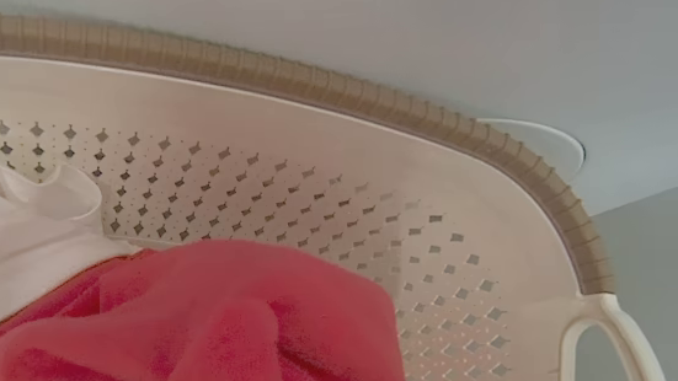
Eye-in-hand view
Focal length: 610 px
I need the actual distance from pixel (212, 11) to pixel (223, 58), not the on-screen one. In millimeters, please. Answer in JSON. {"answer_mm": 16}
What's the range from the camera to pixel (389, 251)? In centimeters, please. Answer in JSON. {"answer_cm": 26.5}
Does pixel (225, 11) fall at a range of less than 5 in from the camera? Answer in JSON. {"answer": false}
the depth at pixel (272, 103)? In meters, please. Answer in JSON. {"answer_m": 0.211}
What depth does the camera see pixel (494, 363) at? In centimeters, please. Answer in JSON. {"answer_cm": 23.7}
